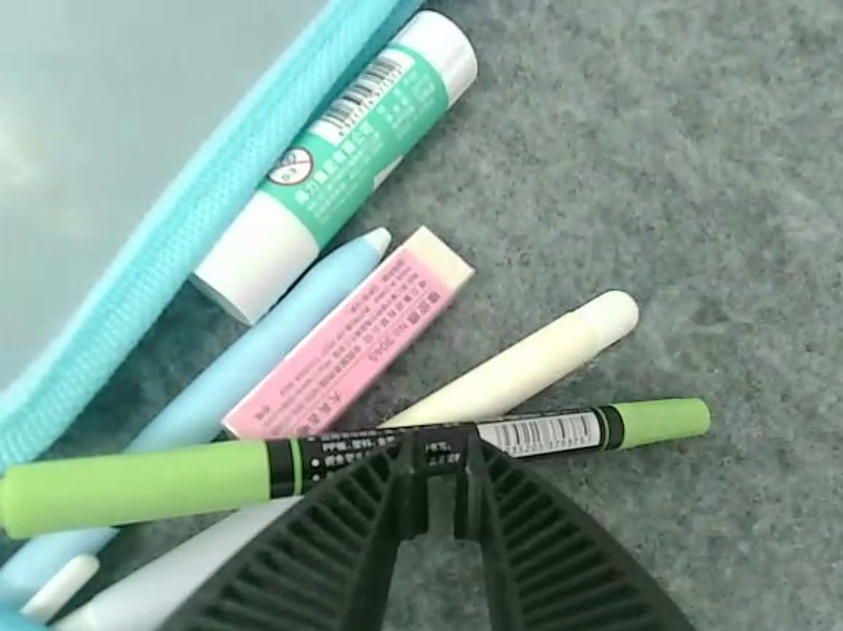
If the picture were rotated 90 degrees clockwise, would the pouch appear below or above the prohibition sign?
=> above
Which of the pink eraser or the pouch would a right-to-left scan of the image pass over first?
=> the pink eraser
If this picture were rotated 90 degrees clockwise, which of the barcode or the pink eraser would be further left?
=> the pink eraser
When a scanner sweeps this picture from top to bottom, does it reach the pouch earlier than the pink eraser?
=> yes
